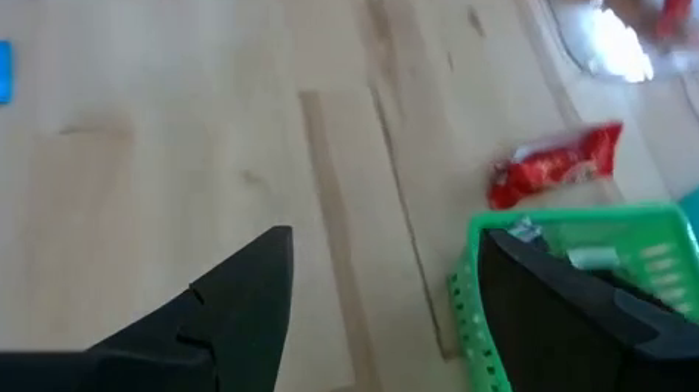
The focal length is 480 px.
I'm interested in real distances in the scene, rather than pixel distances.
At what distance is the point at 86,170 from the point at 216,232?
0.07 meters

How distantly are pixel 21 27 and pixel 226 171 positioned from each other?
0.13 metres

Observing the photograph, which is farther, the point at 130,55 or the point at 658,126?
the point at 658,126

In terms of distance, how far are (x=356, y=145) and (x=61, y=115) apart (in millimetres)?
150

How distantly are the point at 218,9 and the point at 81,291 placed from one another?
169 millimetres

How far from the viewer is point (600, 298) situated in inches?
2.89

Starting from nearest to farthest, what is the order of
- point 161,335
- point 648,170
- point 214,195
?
point 161,335 < point 214,195 < point 648,170

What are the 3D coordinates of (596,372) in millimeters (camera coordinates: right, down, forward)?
(34, 24, 66)

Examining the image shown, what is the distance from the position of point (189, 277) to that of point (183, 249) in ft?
0.04

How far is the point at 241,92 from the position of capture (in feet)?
0.86

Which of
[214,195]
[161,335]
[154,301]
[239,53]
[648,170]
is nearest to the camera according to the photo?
[161,335]

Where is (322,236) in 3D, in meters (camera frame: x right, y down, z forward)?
(-0.014, 0.020, 0.245)

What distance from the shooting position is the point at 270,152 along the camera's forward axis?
0.25 meters

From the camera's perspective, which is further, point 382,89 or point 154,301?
point 382,89

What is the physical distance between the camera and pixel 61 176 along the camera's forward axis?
228mm

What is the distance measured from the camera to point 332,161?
26.0 cm

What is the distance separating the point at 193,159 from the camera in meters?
0.24

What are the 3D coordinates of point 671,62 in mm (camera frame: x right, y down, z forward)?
(232, -96, 338)

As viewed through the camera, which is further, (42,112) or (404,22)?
(404,22)

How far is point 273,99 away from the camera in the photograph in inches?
10.42

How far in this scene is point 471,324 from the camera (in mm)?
216

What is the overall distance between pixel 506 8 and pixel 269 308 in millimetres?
307

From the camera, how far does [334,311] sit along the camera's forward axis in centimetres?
23.4
